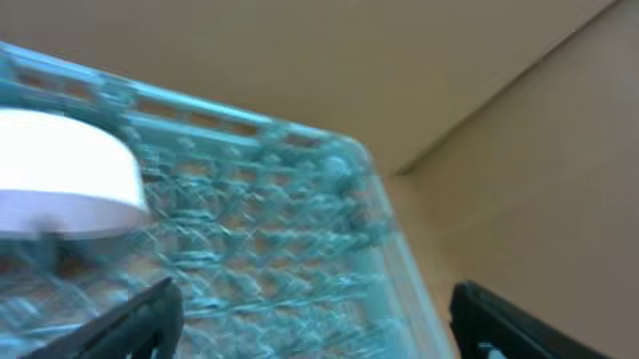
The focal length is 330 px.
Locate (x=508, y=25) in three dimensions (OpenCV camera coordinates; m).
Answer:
(0.285, -0.226, 0.475)

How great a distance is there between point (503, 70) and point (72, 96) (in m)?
0.615

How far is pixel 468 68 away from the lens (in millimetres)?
526

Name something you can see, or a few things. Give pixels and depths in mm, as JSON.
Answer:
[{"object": "bowl", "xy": [60, 175], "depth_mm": 184}]

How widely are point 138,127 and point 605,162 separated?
64.1 centimetres

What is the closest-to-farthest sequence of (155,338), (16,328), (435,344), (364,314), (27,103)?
(155,338)
(16,328)
(27,103)
(435,344)
(364,314)

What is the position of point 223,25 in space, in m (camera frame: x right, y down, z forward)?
(-0.107, -0.175, 0.370)

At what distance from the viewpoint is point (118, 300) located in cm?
28.8

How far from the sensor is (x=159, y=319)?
0.081m

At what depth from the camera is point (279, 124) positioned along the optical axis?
0.434 metres

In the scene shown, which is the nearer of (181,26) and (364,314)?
(181,26)

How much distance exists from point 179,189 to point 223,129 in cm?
9.1

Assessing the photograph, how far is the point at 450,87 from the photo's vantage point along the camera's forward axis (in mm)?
554

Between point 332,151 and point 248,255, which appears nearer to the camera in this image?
point 248,255

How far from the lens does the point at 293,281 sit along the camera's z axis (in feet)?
1.338

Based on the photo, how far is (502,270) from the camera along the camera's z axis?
0.571 m

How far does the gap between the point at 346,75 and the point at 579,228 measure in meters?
0.427

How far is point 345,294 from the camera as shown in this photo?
1.374ft
